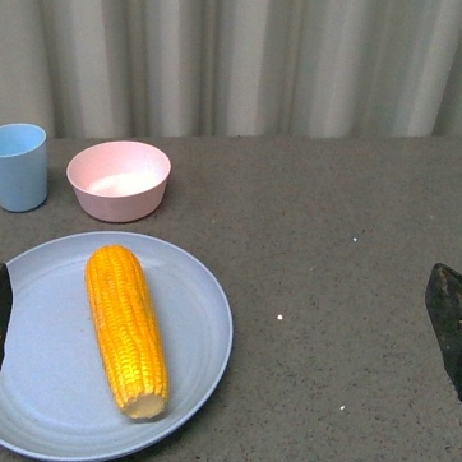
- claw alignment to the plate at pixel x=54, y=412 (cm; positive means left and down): +9.0, +26.9
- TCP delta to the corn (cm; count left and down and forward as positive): +4.0, +22.4, +19.6
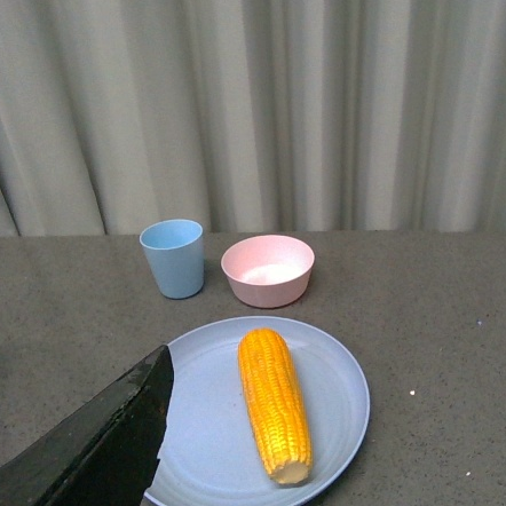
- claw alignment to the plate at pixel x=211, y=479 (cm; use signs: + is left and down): +8.9, +26.9
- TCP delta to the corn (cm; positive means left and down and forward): +4.3, +22.5, +20.3
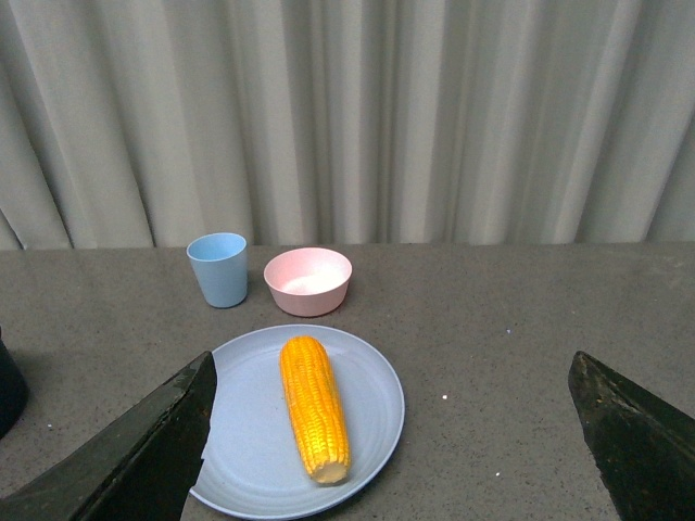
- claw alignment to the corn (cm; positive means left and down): +4.1, +22.6
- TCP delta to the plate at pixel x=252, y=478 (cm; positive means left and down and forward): +9.0, +27.1, +15.0
